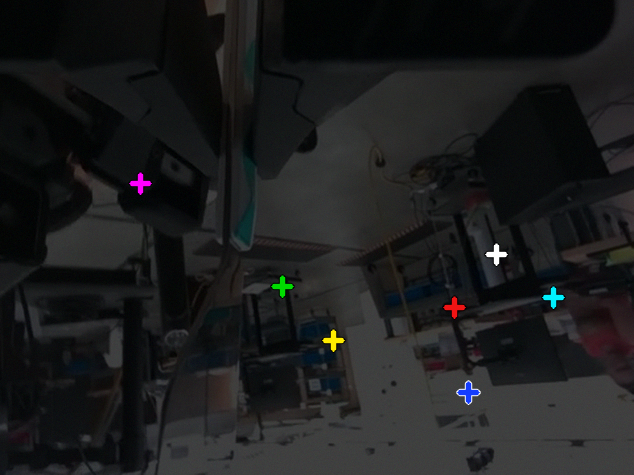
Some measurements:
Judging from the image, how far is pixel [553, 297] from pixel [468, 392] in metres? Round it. 2.7 m
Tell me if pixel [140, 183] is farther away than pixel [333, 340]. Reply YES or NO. NO
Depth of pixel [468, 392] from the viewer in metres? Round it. 5.6 m
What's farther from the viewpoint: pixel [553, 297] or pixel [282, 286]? pixel [282, 286]
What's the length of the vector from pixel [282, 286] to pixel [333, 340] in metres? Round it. 1.7 m
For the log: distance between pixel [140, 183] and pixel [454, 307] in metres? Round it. 3.6 m
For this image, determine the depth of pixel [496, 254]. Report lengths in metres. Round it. 3.8 m
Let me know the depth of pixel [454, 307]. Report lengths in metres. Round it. 3.6 m
